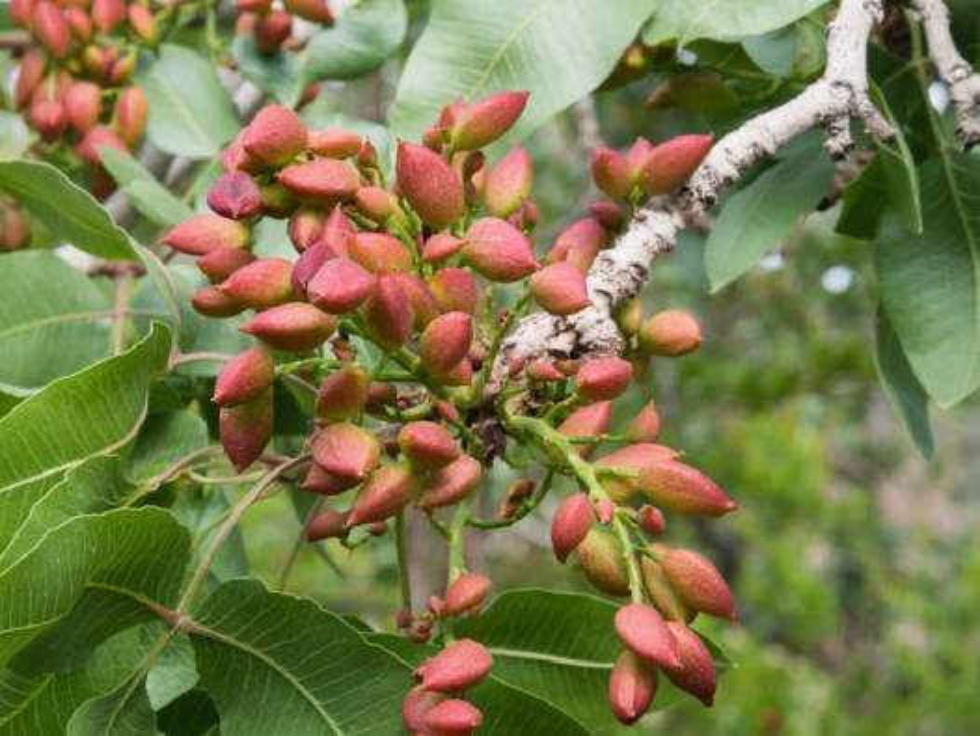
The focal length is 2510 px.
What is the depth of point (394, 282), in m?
0.485
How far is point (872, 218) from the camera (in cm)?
64.0
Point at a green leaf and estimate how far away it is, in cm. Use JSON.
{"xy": [64, 584], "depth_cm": 47.1}
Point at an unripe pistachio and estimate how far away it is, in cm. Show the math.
Position in the image: (684, 489)
Edges: (639, 474), (736, 507)
Size in pixels = sqrt((736 - 639)^2 + (507 - 474)^2) = 102 px
Actual size ≈ 2.0 cm
Depth = focal length * actual size / size in pixels = 2510 * 2.0 / 102 = 49.2 cm
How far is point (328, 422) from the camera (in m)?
0.497
